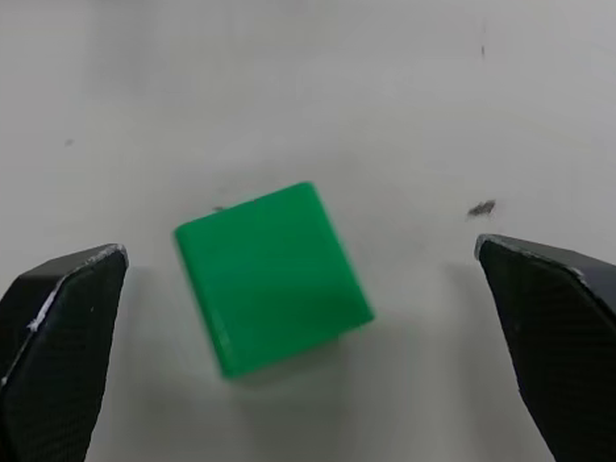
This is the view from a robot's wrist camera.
[INFO] the green block_width: 2.8 centimetres.
[INFO] camera range to the green block: 9.4 centimetres.
